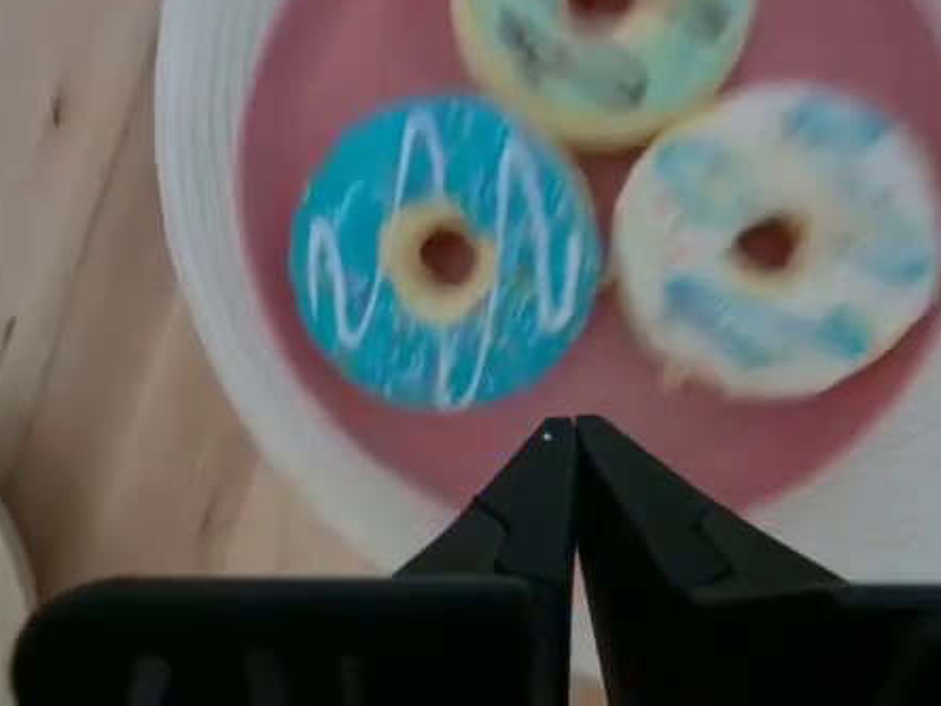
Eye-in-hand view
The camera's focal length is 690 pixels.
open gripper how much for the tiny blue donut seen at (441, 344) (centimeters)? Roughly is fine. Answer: About 8 cm across.
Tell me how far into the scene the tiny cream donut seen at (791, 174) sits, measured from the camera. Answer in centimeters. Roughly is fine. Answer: It's roughly 17 cm from the lens.
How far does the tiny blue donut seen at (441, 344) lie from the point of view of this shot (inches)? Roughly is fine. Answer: Maybe 7 in.
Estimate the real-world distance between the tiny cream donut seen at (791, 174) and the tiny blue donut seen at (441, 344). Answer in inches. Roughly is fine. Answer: Around 4 in, point to point.
